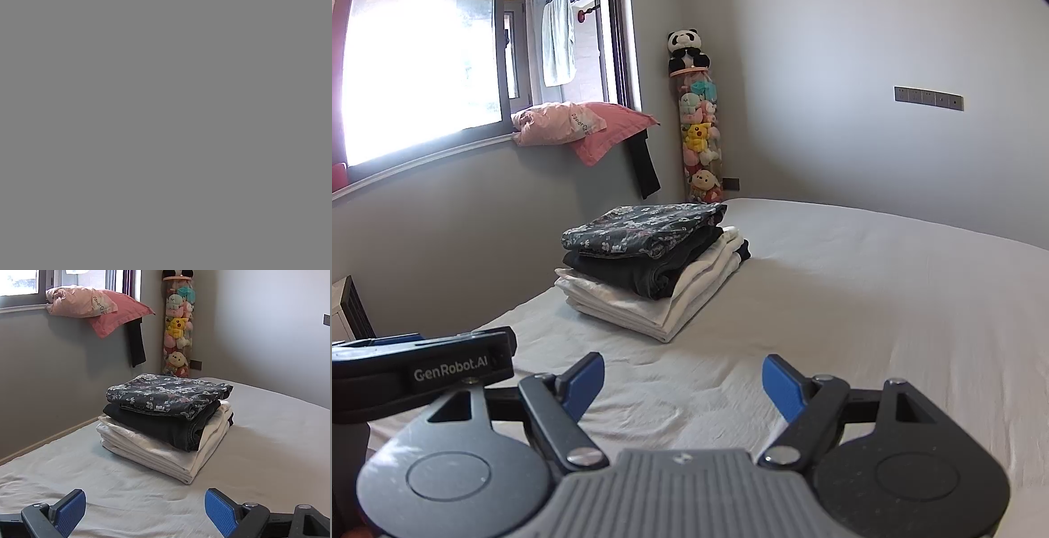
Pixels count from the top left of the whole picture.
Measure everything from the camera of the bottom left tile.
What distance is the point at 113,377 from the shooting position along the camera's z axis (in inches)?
75.35

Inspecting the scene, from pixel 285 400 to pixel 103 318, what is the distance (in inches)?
46.55

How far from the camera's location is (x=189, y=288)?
6.890 ft

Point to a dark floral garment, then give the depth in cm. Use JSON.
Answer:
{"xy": [168, 394], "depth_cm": 58.0}

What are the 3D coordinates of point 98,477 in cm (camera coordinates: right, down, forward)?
(-15.0, 16.6, 52.0)

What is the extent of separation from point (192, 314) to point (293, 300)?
3.214ft

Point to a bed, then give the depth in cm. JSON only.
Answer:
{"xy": [293, 425], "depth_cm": 87.5}

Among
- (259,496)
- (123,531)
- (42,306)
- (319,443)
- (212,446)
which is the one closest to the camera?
(123,531)

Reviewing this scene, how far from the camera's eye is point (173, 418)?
53.6cm

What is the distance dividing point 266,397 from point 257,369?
996mm

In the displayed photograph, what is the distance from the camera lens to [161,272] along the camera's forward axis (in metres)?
2.099

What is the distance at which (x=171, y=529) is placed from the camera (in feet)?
1.318

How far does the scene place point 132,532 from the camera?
0.388 meters

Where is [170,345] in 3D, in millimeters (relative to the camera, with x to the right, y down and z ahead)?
(59, -559, 2291)

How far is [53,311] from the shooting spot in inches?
50.56

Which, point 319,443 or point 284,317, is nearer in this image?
point 319,443

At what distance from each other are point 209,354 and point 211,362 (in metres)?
0.082

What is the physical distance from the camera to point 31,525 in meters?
0.073
